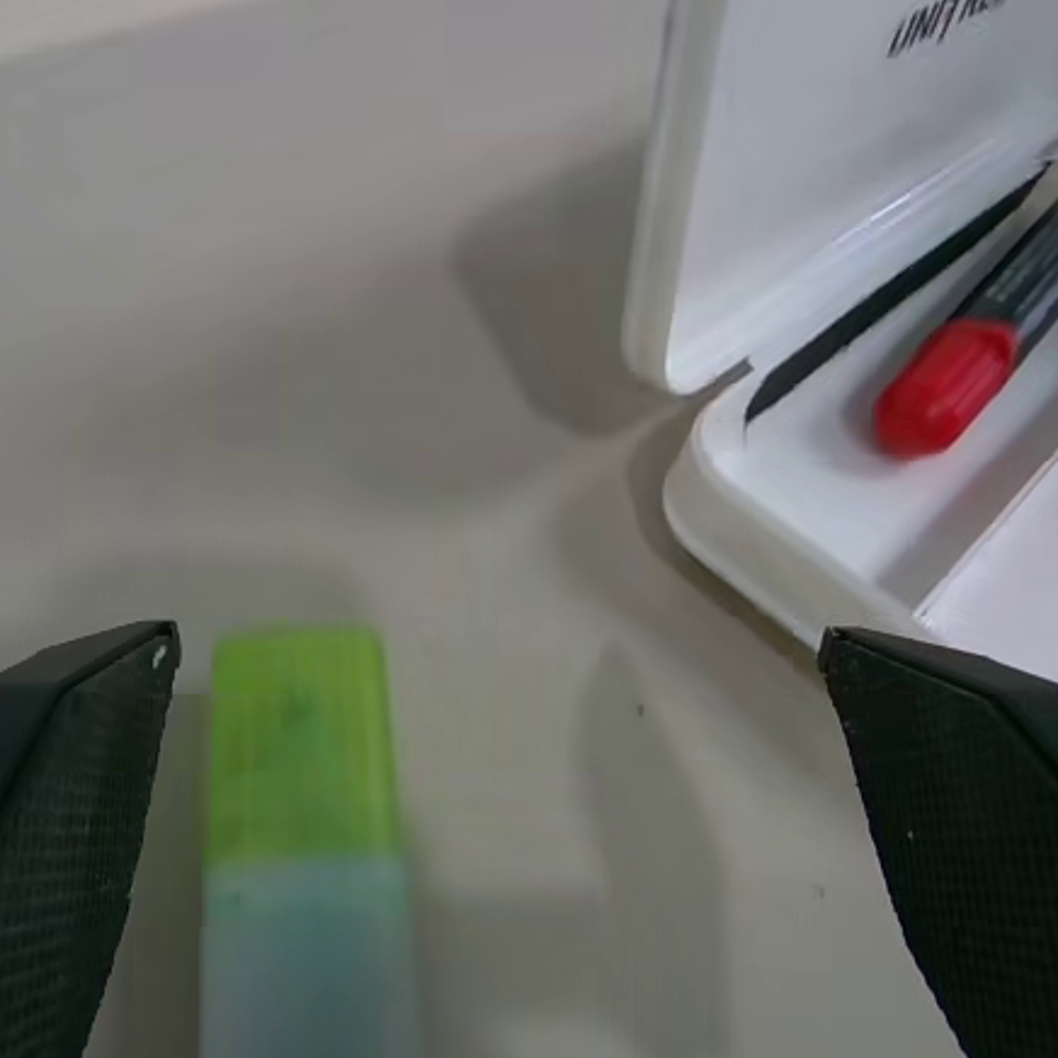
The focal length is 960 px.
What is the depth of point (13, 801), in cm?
6.4
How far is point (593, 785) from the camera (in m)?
0.146
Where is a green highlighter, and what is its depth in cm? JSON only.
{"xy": [311, 1039], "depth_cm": 10.6}
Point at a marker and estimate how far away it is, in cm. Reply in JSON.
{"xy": [974, 353], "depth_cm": 19.0}
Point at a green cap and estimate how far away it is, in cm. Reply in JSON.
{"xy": [302, 772], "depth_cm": 12.2}
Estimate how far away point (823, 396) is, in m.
0.194
